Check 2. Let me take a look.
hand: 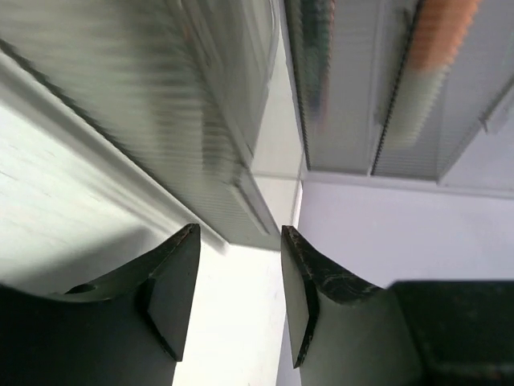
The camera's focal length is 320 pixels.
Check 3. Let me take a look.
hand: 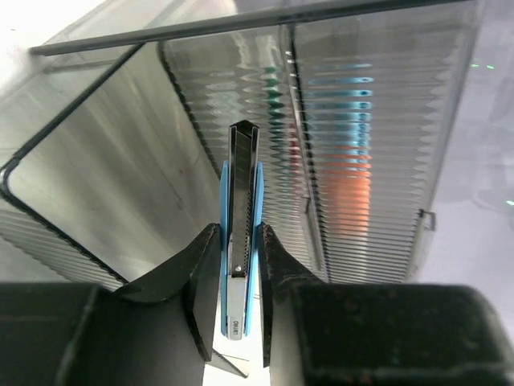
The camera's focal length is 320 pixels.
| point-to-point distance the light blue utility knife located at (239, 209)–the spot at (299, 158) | 3.6 cm |
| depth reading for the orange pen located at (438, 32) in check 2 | 12.7 cm |
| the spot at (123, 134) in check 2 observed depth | 11.4 cm |
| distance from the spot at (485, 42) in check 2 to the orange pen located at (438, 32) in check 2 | 2.0 cm |
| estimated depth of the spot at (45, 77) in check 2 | 8.9 cm |
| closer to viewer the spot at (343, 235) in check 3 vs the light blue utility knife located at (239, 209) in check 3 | The light blue utility knife located at (239, 209) in check 3 |
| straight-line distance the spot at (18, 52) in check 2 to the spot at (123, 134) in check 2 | 3.8 cm |
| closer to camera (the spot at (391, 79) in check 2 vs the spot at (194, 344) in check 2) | The spot at (391, 79) in check 2 |
